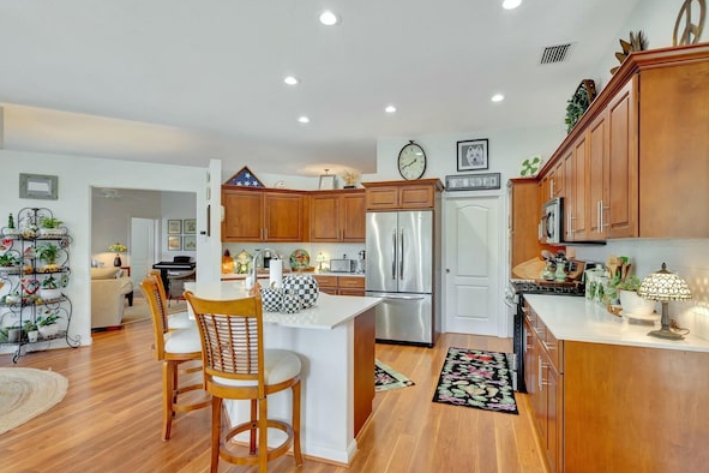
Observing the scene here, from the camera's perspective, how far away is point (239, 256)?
19.9 feet

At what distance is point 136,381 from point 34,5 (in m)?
3.18

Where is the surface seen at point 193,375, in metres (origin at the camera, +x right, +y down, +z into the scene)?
(-1.71, 1.48, 3.83)

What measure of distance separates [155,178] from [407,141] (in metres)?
3.72

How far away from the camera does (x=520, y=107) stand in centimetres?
404

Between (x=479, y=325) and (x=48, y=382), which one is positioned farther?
(x=479, y=325)

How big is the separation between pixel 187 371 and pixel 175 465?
696 mm

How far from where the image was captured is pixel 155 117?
4.41m

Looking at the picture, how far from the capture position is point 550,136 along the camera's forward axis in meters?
4.72

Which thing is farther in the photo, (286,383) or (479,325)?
(479,325)

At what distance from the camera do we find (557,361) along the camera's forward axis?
1839 mm

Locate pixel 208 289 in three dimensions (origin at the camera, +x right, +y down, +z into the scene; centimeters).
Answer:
(-135, 49, 332)

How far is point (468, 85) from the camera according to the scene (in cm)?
345

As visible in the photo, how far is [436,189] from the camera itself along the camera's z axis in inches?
189

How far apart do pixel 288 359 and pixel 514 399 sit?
217cm

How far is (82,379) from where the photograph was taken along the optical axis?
142 inches

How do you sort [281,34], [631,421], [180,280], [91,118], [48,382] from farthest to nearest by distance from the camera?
1. [180,280]
2. [91,118]
3. [48,382]
4. [281,34]
5. [631,421]

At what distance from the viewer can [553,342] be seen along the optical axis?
1.94 meters

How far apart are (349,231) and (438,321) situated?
199 cm

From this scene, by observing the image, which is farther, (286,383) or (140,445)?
(140,445)

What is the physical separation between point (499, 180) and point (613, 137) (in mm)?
3104

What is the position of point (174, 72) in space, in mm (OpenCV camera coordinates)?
(-1631, -1491, 3242)

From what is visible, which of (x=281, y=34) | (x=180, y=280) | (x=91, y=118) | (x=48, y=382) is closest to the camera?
(x=281, y=34)
